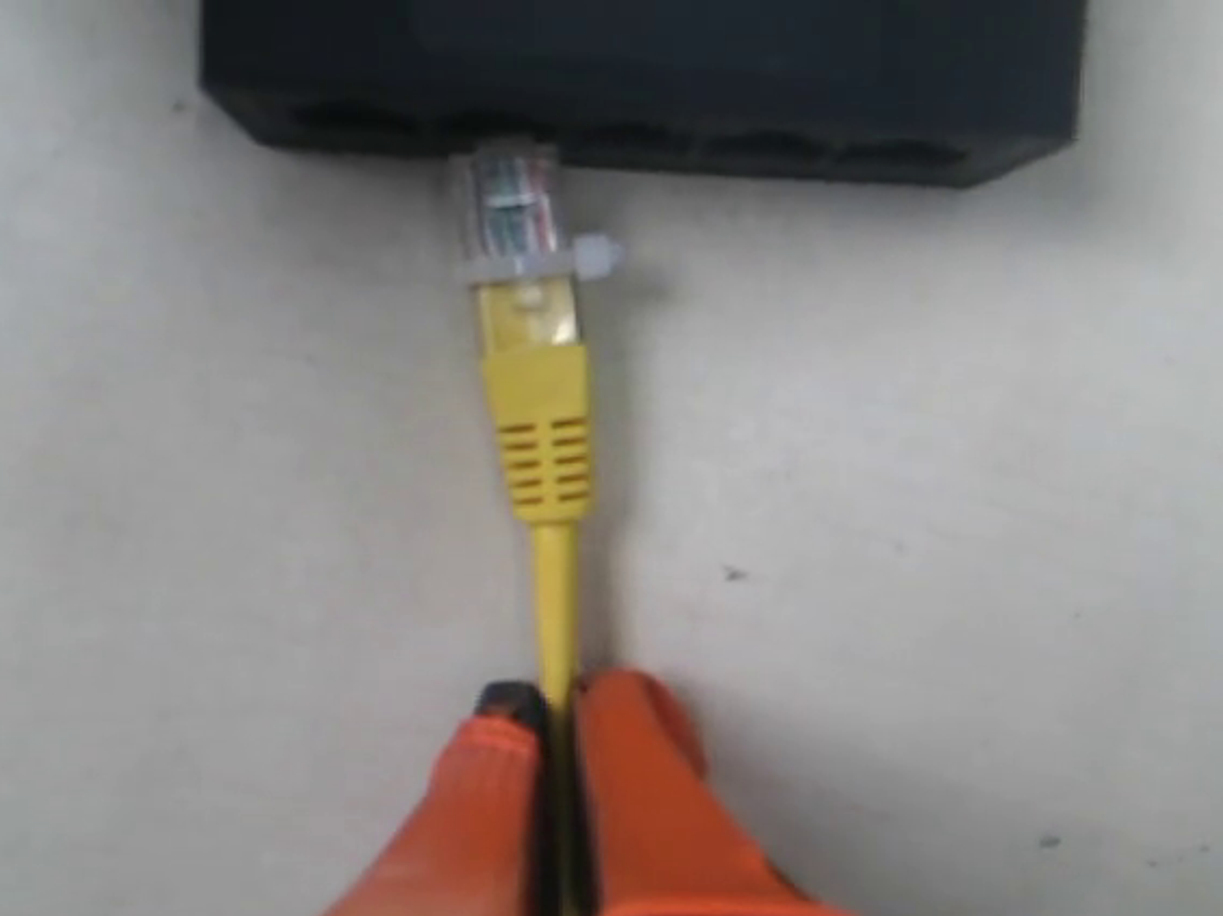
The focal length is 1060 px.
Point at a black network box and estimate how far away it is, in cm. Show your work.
Pixel: (910, 92)
Edge pixels: (208, 93), (1079, 93)
Span in the image = 1079 - 208 = 871 px
Actual span ≈ 8.2 cm
Distance from the camera = focal length · actual span / span in the image = 1060 · 8.2 / 871 = 10.0 cm
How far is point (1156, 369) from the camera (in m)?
0.127
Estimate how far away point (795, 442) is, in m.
0.126
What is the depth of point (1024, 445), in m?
0.127
